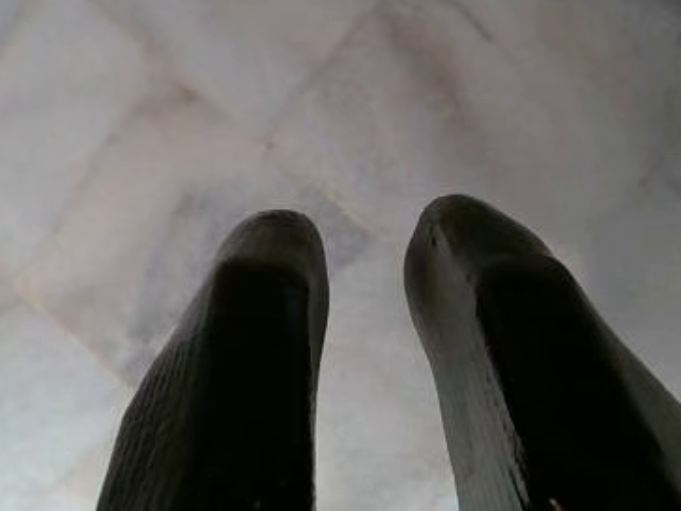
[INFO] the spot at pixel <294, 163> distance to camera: 66.7 centimetres.
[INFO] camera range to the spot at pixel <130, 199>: 68.3 centimetres.
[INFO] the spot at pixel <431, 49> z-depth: 65.5 centimetres.
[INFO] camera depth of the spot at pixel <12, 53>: 70.1 centimetres.
